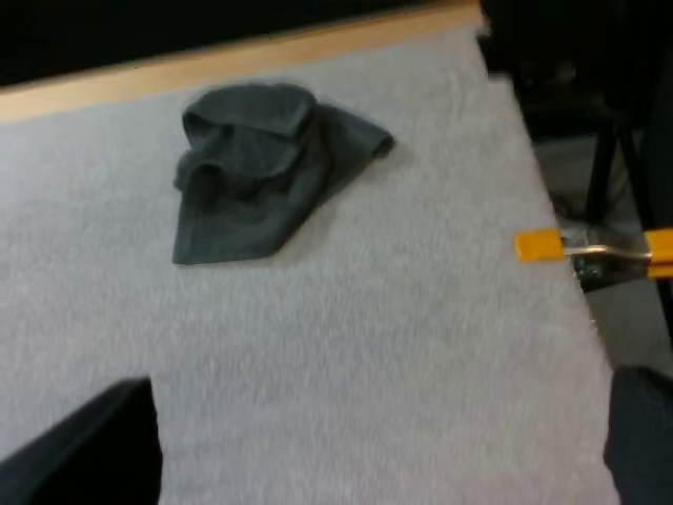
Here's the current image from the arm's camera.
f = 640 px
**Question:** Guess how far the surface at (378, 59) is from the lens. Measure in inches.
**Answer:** 27.2 in

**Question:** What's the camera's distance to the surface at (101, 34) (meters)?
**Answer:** 0.827 m

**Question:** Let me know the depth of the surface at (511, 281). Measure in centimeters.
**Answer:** 49.9 cm

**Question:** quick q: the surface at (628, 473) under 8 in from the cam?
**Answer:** yes

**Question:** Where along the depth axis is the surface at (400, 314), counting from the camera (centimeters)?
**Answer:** 49.4 cm

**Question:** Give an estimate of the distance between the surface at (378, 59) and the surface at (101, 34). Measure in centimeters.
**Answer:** 38.0 cm

